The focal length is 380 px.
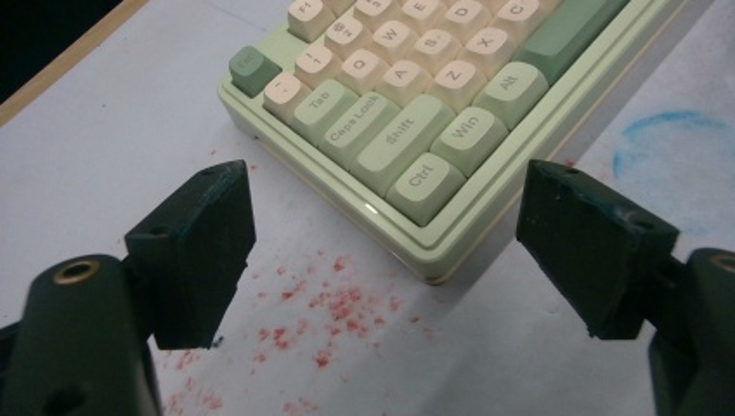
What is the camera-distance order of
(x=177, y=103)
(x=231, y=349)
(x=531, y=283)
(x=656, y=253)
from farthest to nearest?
(x=177, y=103) > (x=231, y=349) > (x=531, y=283) > (x=656, y=253)

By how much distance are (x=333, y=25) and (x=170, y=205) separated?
0.12 metres

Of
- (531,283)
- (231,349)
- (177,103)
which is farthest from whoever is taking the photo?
(177,103)

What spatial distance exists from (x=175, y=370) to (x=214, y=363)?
18 mm

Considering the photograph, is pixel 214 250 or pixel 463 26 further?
pixel 463 26

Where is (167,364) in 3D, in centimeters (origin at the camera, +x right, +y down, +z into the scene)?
(-8.3, 6.4, 15.3)

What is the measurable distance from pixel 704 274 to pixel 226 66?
25.2 cm

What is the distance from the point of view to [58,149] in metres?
0.26

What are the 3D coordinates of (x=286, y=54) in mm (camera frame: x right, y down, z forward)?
(-39, -74, 177)

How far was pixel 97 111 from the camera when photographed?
262 millimetres

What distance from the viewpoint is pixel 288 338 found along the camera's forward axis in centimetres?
14.3

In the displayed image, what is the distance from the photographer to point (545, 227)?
0.306ft

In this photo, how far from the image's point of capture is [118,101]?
0.26m

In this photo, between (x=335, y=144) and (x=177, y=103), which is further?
(x=177, y=103)

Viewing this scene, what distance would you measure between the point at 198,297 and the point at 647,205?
0.459ft

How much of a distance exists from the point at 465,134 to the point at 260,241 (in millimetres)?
99

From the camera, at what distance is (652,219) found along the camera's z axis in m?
0.07

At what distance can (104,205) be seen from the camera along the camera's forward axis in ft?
0.70

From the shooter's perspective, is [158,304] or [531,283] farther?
[531,283]

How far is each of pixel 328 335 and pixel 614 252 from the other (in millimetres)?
99

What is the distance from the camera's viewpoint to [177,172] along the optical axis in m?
0.21

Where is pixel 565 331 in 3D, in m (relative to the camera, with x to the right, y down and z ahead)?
(0.062, 0.038, 0.117)

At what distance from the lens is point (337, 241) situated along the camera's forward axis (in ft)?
0.51
